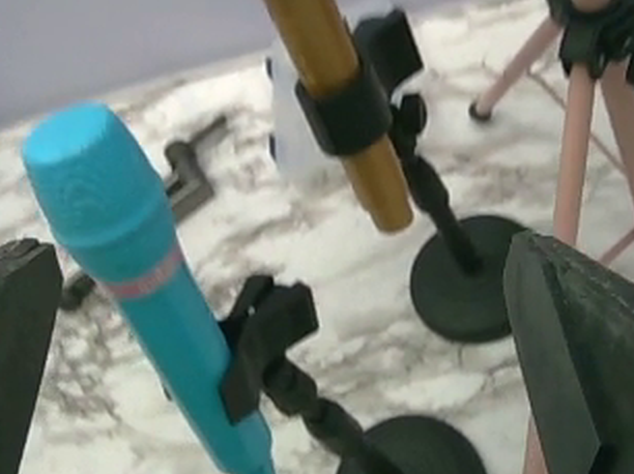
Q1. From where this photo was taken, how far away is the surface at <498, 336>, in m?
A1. 0.605m.

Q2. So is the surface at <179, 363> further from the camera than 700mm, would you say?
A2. No.

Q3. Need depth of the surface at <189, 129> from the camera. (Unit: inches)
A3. 35.9in.

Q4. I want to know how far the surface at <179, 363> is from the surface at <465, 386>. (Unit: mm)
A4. 306mm.

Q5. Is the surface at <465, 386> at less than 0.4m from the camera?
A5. No.

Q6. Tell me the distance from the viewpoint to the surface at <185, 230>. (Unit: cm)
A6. 82.3cm.

